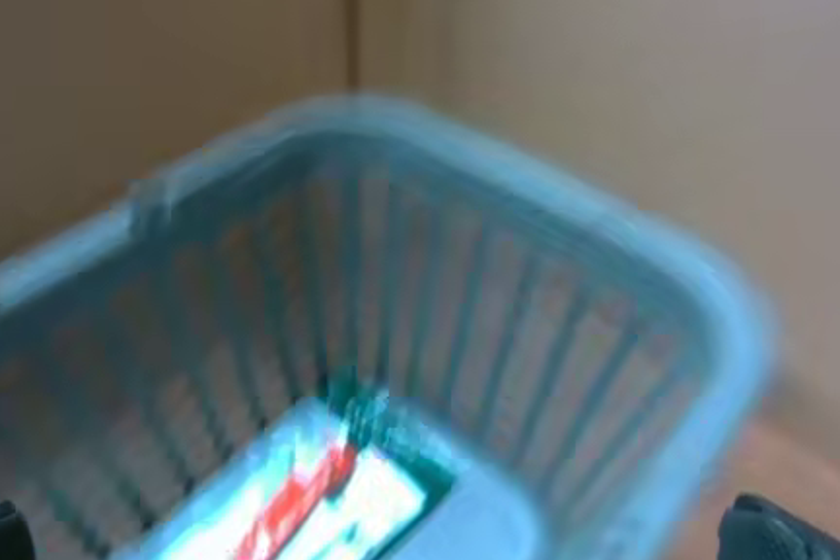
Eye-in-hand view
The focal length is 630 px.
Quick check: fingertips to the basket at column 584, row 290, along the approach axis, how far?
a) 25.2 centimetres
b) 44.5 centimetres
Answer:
a) 25.2 centimetres
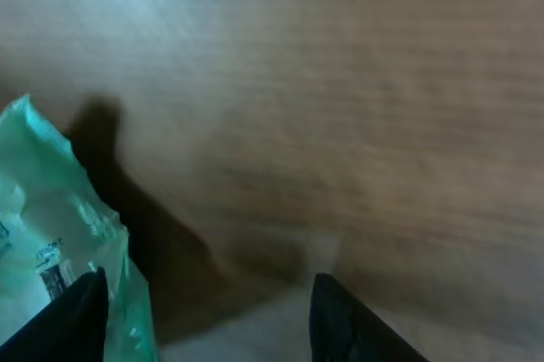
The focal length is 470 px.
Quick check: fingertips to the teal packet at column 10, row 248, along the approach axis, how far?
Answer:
1.0 centimetres.
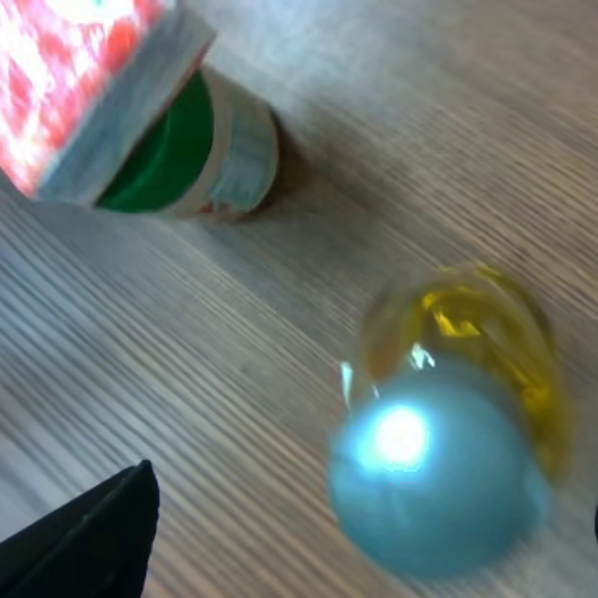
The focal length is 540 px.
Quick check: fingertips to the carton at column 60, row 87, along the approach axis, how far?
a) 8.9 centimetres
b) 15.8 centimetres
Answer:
a) 8.9 centimetres
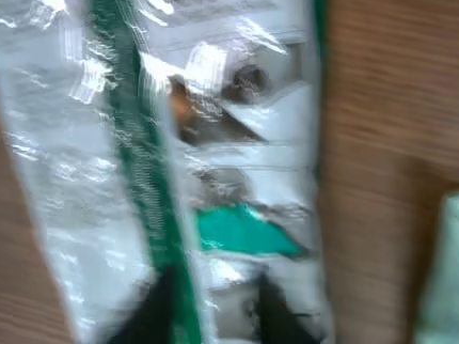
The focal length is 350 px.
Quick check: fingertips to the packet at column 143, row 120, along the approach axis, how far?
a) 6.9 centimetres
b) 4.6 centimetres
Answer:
a) 6.9 centimetres
